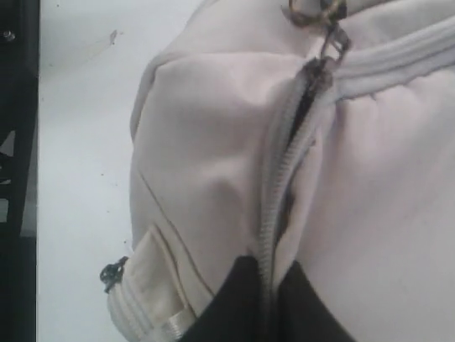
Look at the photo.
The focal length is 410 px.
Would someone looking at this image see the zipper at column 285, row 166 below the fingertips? No.
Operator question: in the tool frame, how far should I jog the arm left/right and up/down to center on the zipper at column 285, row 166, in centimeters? 0.6 centimeters to the right; 3.6 centimeters up.
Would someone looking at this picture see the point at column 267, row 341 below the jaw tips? Yes.
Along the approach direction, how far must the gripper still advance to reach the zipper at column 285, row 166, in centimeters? 0.8 centimeters.
